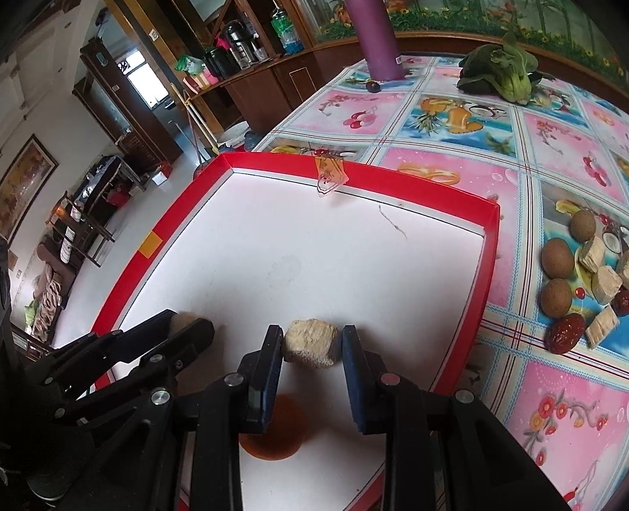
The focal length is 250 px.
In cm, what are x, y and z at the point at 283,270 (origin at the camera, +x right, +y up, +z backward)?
(-2.0, -1.0, -16.6)

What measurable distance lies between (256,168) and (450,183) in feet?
0.585

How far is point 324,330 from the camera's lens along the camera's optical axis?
0.367 ft

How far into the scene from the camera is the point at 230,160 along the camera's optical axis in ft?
0.809

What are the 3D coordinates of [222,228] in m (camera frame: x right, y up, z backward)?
(-0.082, 0.024, -0.212)

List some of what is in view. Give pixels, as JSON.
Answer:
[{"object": "worktop", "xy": [557, 164]}]

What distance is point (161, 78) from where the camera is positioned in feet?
4.571

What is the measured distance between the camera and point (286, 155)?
0.197 metres

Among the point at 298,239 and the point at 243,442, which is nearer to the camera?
the point at 243,442

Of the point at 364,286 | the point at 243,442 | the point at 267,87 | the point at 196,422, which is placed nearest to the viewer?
the point at 196,422

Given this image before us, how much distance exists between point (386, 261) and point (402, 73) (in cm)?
37.2

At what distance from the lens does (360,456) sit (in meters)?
0.090

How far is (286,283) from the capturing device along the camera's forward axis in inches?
6.28

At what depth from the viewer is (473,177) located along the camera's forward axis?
0.164 meters

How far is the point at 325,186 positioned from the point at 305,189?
4.2cm

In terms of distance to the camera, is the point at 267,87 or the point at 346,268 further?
the point at 267,87

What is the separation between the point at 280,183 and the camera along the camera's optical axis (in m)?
0.222

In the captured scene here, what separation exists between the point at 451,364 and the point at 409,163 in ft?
0.547
